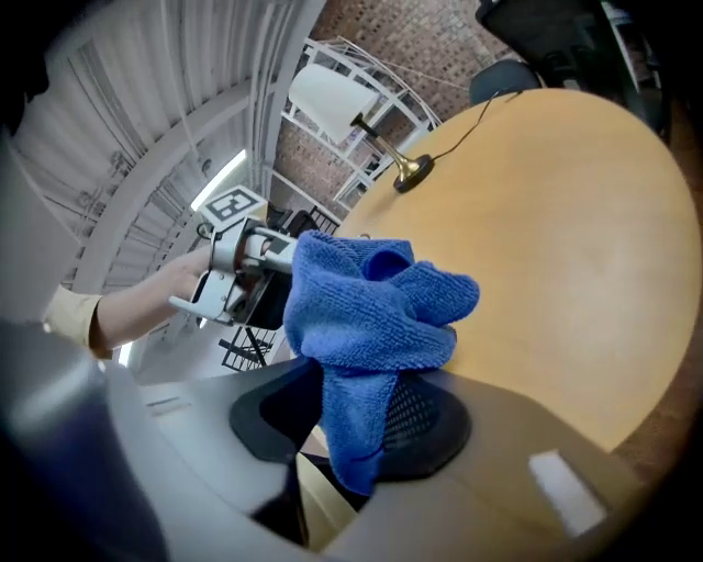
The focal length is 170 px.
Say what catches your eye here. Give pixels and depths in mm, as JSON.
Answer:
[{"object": "blue cloth", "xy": [368, 319], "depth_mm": 78}]

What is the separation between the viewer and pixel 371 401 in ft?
0.257

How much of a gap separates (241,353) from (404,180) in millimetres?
4793

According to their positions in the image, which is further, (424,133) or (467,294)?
(424,133)

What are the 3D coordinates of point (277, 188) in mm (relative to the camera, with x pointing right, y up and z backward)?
(-2047, 2416, -3999)

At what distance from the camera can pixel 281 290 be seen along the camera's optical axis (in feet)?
0.585

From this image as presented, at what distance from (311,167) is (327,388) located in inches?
151.31

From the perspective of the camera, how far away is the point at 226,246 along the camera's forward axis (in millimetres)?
131

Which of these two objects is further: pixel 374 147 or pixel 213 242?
pixel 374 147

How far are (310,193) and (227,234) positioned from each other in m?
4.340

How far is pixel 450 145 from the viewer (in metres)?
0.327

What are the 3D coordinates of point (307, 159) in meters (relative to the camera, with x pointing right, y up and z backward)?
(-0.907, 2.346, -2.865)

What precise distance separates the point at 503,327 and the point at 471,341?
0.096ft

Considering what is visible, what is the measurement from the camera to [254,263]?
15.6 cm

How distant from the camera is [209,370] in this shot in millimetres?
3003

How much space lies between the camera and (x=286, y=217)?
2.693 feet

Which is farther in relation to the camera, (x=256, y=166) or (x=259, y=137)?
(x=256, y=166)

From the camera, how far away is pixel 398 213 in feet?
1.227
